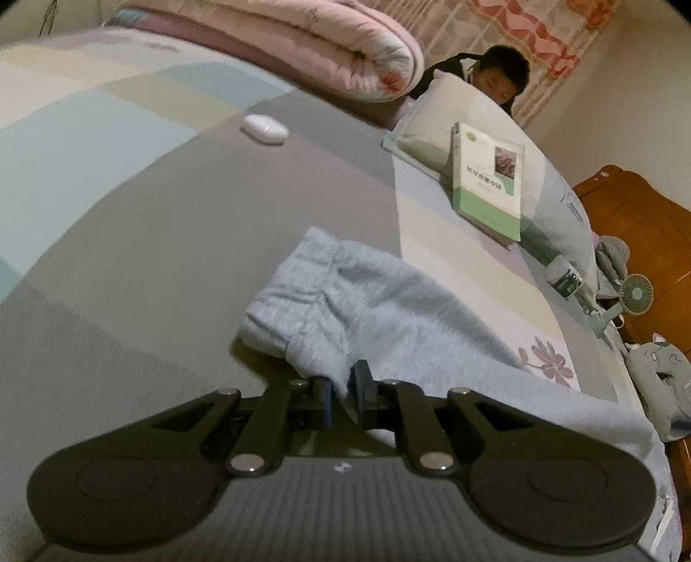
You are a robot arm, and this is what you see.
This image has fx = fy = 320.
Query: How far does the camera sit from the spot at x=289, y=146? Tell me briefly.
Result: The camera sees the spot at x=289, y=146 at a depth of 0.353m.
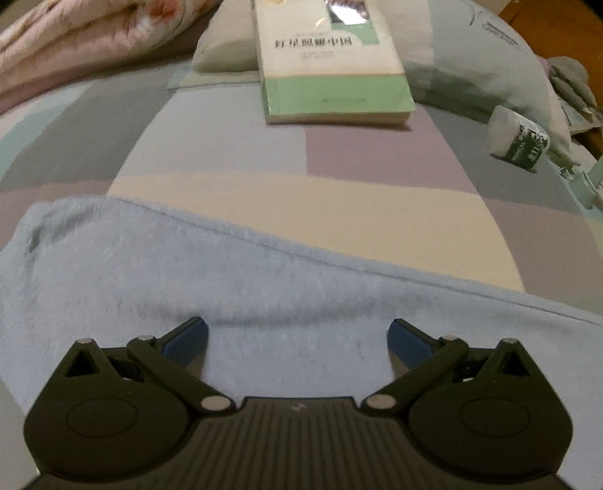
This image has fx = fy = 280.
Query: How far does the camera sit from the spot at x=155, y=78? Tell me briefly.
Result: The camera sees the spot at x=155, y=78 at a depth of 0.336m.
